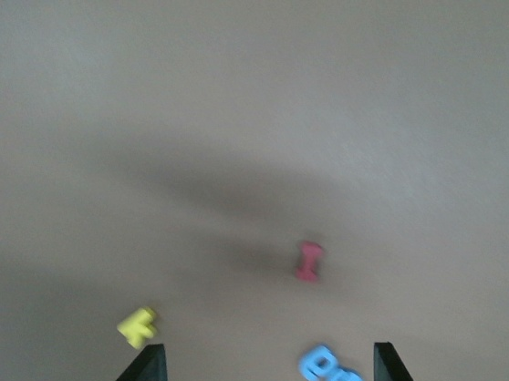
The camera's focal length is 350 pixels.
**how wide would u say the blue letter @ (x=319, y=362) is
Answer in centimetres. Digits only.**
3.5

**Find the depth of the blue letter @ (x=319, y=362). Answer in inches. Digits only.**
12.5

